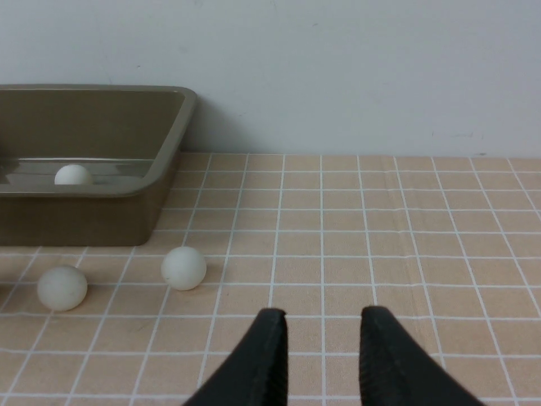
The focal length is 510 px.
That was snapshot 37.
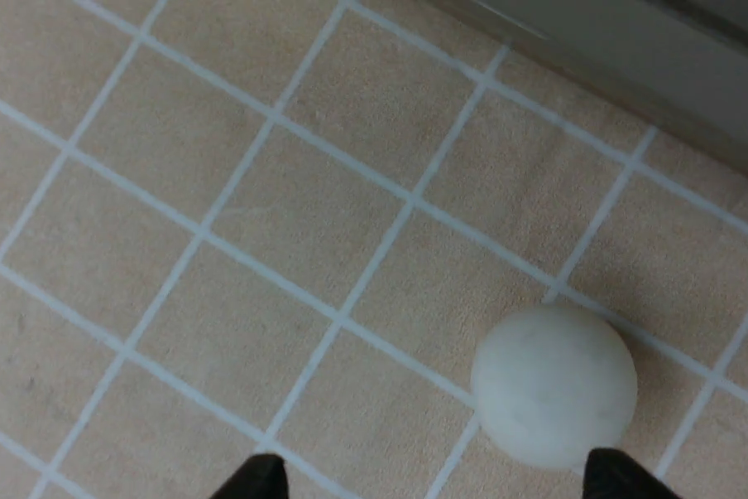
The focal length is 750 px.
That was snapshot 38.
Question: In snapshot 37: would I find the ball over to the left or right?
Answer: left

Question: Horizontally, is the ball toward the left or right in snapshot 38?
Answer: right

